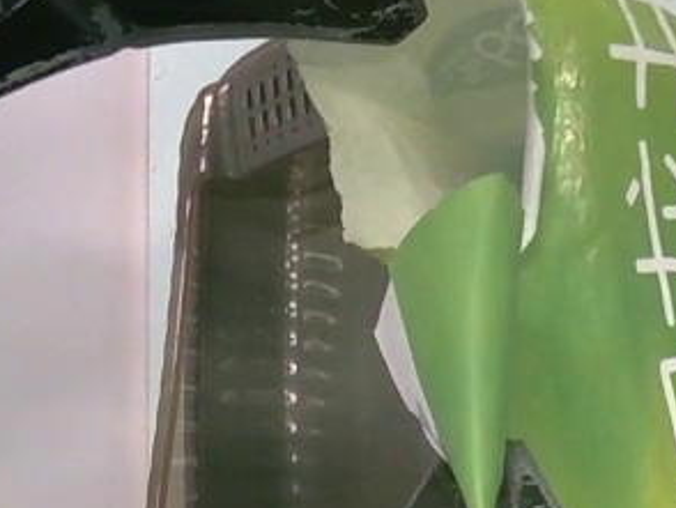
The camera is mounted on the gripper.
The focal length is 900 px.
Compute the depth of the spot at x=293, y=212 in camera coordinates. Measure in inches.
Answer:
22.7 inches
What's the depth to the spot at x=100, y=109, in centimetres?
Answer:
70.3 centimetres
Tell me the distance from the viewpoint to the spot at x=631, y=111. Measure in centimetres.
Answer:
19.5 centimetres
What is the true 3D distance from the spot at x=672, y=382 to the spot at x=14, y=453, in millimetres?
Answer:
503 millimetres
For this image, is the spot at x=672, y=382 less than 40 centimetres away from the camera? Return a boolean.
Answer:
true
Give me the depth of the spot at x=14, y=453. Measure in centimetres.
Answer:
59.6 centimetres
